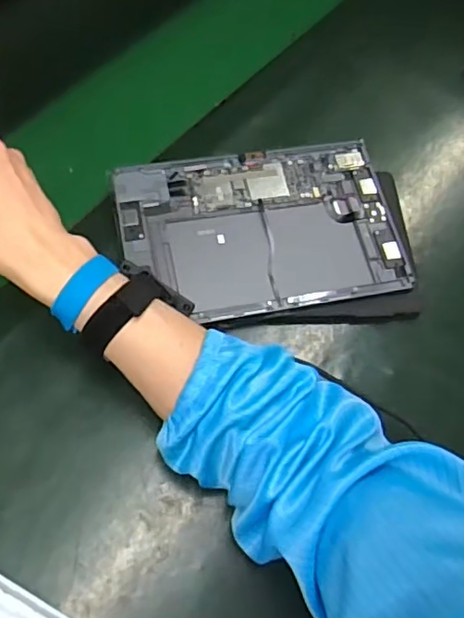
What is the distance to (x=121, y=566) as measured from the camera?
0.426 metres

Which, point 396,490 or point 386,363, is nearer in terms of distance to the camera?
point 396,490

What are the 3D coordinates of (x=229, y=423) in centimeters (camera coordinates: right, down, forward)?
(-0.2, 7.3, 37.5)

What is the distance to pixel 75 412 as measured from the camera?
460mm

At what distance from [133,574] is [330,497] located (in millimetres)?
173

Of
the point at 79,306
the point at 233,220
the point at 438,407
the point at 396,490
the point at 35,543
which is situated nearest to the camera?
the point at 396,490

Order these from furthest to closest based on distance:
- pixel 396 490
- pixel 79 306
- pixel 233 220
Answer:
pixel 233 220 > pixel 79 306 > pixel 396 490

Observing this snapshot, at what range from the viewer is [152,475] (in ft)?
1.476

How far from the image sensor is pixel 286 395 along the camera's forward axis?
15.20 inches

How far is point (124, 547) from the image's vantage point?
43.1cm

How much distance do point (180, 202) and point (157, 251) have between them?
57 mm

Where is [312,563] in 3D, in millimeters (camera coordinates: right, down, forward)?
(46, 143, 340)

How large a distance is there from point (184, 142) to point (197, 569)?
0.395 meters

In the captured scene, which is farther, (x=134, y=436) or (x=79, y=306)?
(x=134, y=436)

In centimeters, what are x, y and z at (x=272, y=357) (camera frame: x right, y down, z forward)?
(2.8, 3.4, 41.0)

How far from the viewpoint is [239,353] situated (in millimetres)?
387

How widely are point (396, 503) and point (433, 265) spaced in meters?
0.293

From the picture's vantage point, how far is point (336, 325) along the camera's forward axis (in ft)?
1.688

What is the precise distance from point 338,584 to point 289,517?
0.045 m

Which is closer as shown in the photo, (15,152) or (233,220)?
(15,152)

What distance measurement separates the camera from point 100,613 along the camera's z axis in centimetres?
41.2

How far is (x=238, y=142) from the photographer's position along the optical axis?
1.931ft

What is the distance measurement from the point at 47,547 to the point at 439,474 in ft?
0.909
